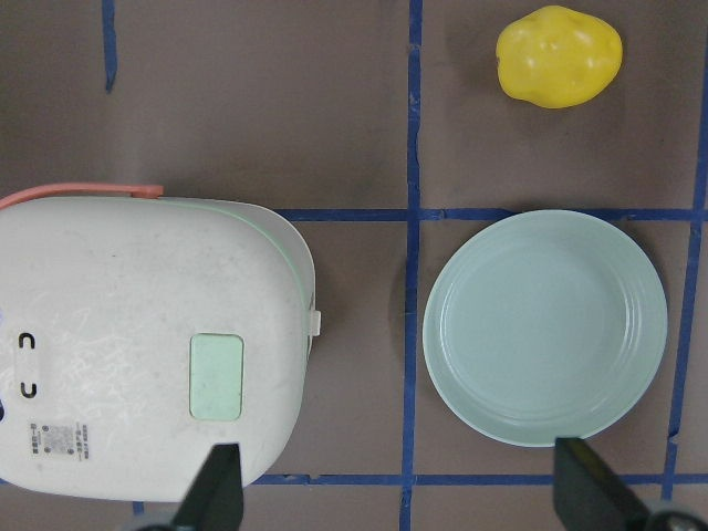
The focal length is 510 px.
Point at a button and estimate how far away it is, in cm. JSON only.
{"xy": [217, 354], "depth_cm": 25.4}
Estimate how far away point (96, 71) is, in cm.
41.1
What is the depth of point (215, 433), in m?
0.26
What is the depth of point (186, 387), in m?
0.26
